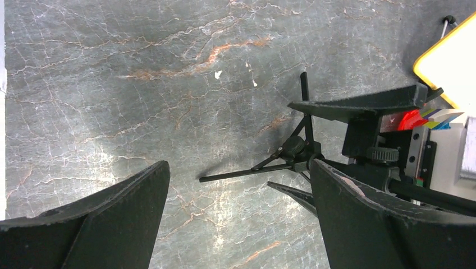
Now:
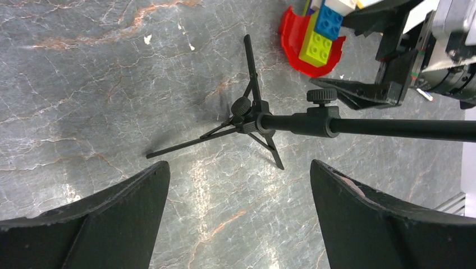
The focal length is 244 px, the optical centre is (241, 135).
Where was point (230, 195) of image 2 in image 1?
[268, 225]
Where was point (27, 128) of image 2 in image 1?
[110, 145]
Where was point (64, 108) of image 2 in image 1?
[140, 130]
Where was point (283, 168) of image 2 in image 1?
hidden
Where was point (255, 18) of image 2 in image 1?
[315, 59]
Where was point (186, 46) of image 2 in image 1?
[249, 82]
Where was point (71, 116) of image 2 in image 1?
[145, 138]
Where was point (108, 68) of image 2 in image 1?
[181, 98]
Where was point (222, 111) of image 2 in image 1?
[273, 145]
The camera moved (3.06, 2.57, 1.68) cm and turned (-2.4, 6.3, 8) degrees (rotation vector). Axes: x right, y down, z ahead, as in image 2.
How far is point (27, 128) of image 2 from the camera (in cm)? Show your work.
Match in image 1: (110, 145)
Lens distortion: small
Corrected for the turn = (110, 145) rotated by (2.4, -6.3, -8) degrees = (76, 156)
Disparity in x = 76 - 27 = 49 px
Pixels from centre = 76 - 241 = -165 px
Depth = (focal length · move right - pixels from centre · move ahead) / disparity = (244 · 3.06 - (-165) · 1.68) / 49 = (746.64 - (-277.2)) / 49 = 1023.84 / 49 = 20.9 cm
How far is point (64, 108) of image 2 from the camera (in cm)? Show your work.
Match in image 1: (140, 130)
Lens distortion: small
Corrected for the turn = (140, 130) rotated by (2.4, -6.3, -8) degrees = (107, 136)
Disparity in x = 107 - 64 = 43 px
Pixels from centre = 107 - 241 = -134 px
Depth = (focal length · move right - pixels from centre · move ahead) / disparity = (244 · 3.06 - (-134) · 1.68) / 43 = (746.64 - (-225.12)) / 43 = 971.76 / 43 = 22.6 cm
